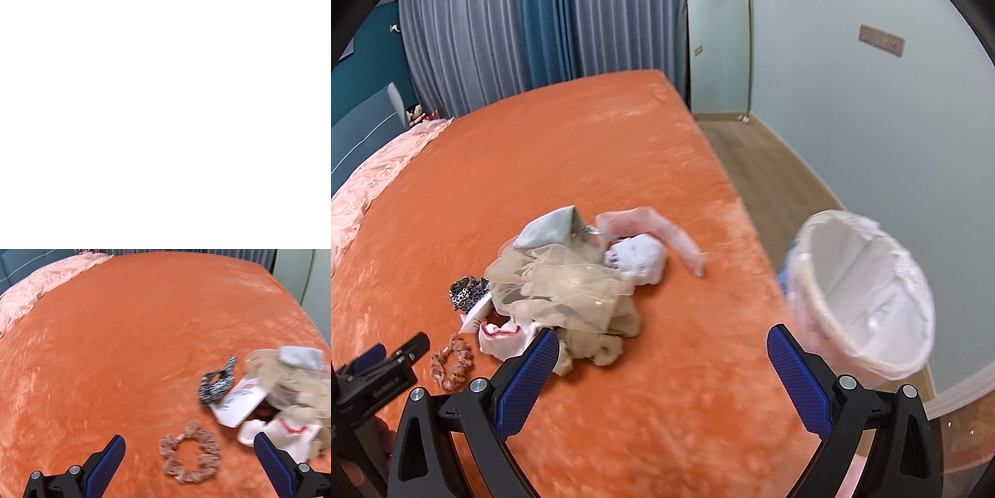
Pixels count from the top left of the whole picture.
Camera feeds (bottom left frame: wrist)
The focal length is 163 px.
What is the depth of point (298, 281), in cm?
132.7
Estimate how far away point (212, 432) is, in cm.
20.0
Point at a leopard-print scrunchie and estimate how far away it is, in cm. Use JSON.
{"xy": [217, 381], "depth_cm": 20.3}
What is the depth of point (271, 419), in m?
0.19
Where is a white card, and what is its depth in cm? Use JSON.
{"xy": [240, 405], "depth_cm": 18.6}
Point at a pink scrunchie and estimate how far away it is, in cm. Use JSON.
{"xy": [189, 460], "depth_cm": 17.9}
